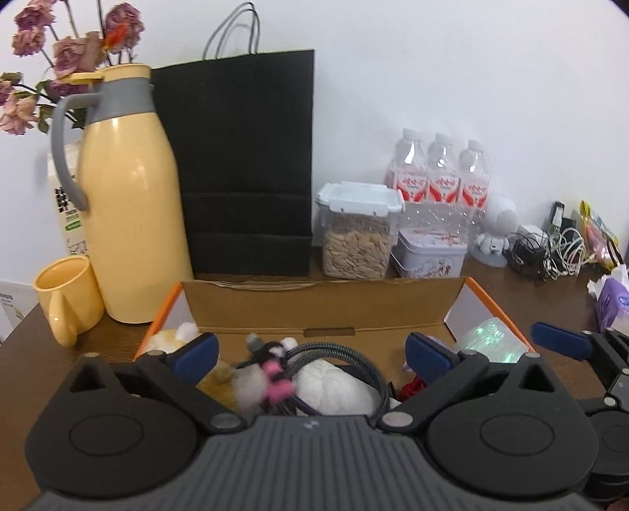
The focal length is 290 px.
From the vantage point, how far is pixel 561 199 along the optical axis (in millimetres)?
504

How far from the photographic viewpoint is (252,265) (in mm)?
447

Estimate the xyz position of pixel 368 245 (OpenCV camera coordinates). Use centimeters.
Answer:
(7.8, -2.5, 41.0)

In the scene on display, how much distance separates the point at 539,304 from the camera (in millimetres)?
382

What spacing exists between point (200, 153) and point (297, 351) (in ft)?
1.044

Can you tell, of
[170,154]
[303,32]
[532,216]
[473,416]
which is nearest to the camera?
[473,416]

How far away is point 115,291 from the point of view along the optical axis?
0.302m

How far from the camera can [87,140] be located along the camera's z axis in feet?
0.763

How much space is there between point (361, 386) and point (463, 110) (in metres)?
0.502

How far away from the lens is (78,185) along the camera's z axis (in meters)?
0.226

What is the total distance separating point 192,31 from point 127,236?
15.41 inches

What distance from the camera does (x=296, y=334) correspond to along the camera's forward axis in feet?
1.073

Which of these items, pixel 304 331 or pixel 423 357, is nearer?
pixel 423 357

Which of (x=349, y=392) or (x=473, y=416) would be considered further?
(x=349, y=392)

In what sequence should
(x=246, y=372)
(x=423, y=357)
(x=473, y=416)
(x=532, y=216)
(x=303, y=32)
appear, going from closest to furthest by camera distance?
1. (x=473, y=416)
2. (x=423, y=357)
3. (x=246, y=372)
4. (x=303, y=32)
5. (x=532, y=216)

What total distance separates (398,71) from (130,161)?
435mm

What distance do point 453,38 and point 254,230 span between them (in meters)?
0.500

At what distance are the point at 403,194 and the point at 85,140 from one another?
466 millimetres

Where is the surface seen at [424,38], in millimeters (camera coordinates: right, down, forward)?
(197, -395, 378)

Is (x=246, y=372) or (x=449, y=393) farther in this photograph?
(x=246, y=372)

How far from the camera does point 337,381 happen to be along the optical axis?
0.205m

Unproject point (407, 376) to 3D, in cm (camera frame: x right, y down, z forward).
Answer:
(9.6, 11.6, 27.4)

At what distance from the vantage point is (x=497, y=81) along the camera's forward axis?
402mm
